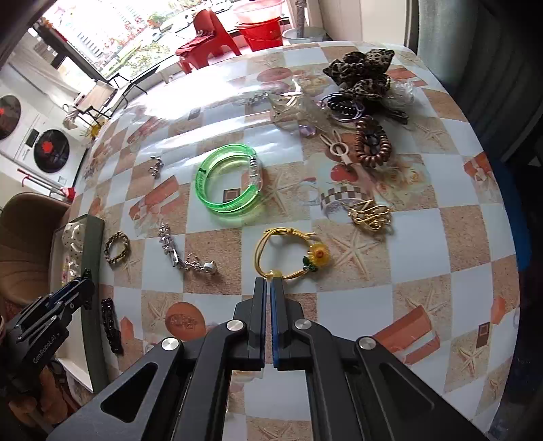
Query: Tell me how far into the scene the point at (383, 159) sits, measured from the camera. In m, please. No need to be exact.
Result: The camera is 0.17 metres from the point at (383, 159).
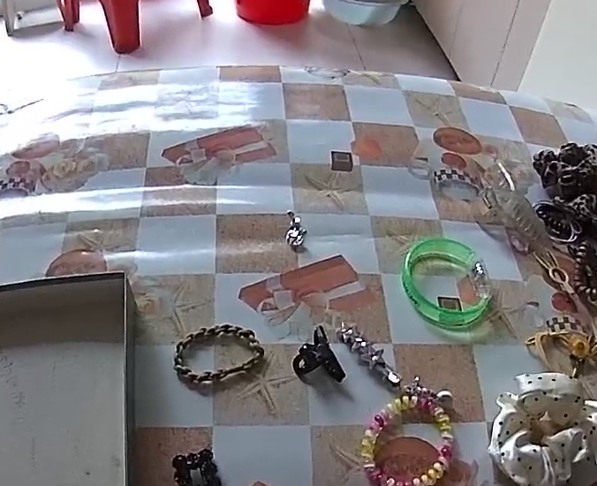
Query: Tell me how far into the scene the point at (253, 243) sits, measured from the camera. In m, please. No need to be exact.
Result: The camera is 0.46 metres from the point at (253, 243).
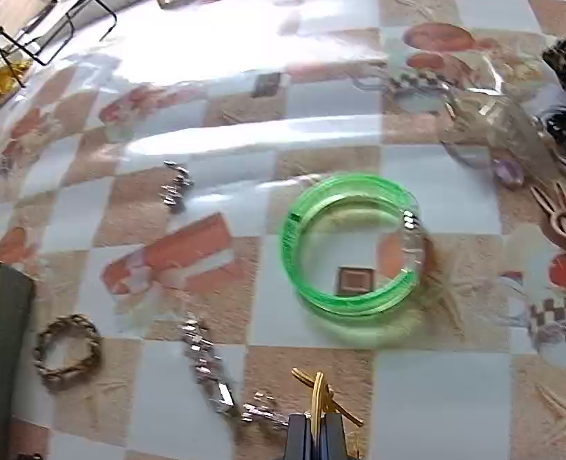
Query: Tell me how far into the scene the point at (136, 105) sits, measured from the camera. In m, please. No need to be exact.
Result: The camera is 0.35 metres from the point at (136, 105).
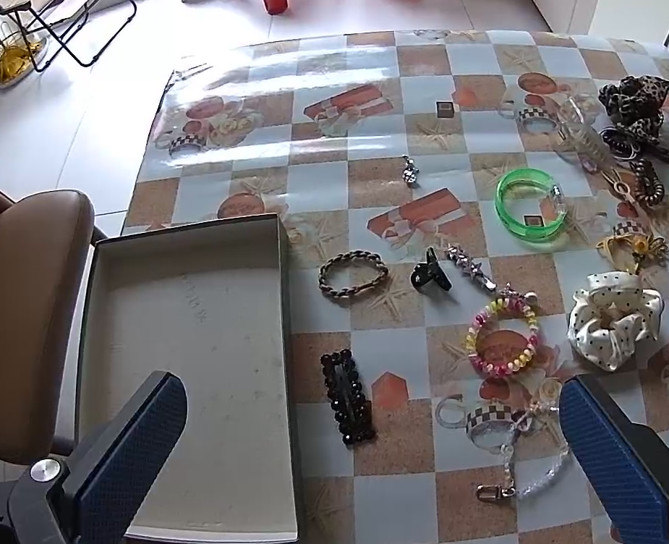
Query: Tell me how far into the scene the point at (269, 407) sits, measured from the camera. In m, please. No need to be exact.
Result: The camera is 0.38 metres from the point at (269, 407).
